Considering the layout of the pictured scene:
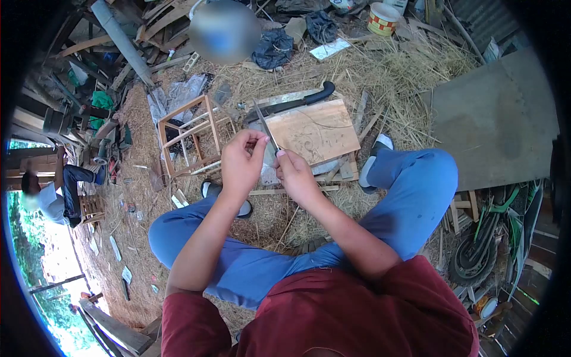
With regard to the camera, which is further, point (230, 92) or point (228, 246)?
point (230, 92)

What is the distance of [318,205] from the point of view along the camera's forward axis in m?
0.34

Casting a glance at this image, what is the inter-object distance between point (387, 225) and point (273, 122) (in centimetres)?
45.4

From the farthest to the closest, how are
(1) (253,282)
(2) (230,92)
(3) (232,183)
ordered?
(2) (230,92), (1) (253,282), (3) (232,183)

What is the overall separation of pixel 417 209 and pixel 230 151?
38.9 centimetres

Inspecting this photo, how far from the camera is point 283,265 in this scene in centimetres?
45.1

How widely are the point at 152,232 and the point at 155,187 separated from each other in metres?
0.71

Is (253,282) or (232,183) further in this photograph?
(253,282)

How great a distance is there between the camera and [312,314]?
214mm

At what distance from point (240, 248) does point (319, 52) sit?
0.95 metres

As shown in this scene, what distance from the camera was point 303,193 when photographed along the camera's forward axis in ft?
1.10

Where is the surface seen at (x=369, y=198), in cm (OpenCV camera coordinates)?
(38.3, 7.9, 78.5)

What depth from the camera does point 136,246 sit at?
93.9cm

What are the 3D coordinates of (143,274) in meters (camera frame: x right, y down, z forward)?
(-1.086, 0.707, 0.926)

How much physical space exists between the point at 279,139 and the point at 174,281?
49.9 cm

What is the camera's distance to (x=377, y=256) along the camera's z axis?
12.35 inches

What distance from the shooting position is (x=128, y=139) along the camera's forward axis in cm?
84.2

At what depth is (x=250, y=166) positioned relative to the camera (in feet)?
1.05

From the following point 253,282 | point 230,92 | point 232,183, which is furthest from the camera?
point 230,92

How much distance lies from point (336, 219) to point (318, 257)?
0.603ft

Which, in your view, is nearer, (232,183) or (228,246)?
(232,183)

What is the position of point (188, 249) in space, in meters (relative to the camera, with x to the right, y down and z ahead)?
(-0.187, 0.131, 0.296)

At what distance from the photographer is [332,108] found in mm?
587
